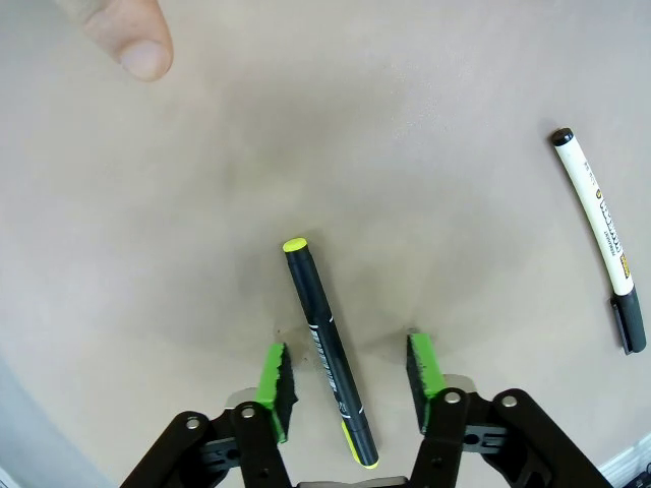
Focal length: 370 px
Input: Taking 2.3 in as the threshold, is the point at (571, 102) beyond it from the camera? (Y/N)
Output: Y
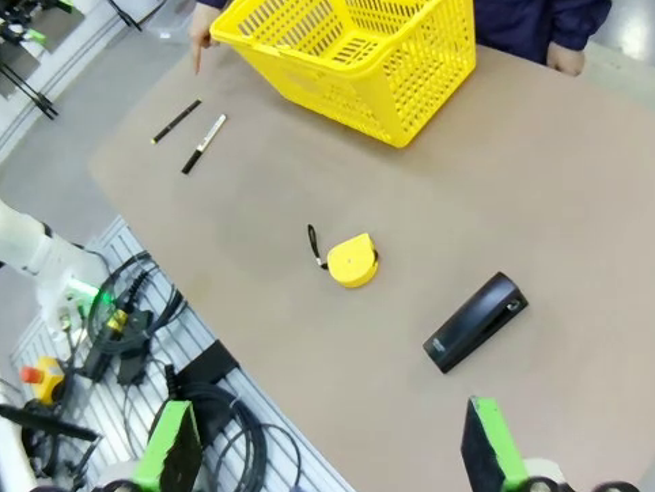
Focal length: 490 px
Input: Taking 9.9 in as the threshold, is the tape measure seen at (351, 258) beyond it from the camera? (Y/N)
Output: Y
